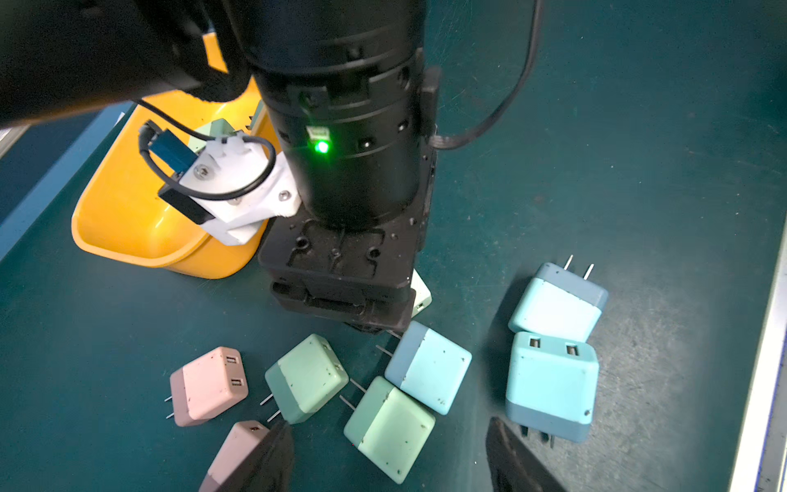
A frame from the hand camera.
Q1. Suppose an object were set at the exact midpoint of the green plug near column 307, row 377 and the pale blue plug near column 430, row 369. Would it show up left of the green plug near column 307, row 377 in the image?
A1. No.

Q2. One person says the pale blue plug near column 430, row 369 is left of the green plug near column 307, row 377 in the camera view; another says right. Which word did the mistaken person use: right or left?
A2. Left.

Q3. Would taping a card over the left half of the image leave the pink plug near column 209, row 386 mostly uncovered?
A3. No.

